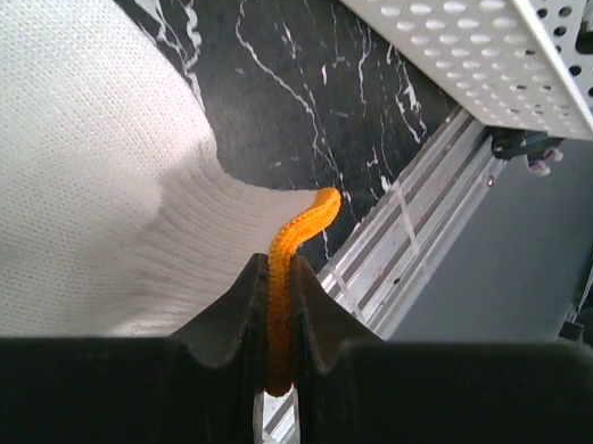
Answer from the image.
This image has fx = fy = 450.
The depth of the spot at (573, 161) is 55.5 centimetres.
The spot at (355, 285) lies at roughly 27.4 centimetres from the camera.
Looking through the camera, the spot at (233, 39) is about 17.4 centimetres away.
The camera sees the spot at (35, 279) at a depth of 12.9 centimetres.
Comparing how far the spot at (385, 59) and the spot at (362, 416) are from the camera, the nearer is the spot at (362, 416).
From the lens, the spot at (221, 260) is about 17.1 centimetres away.
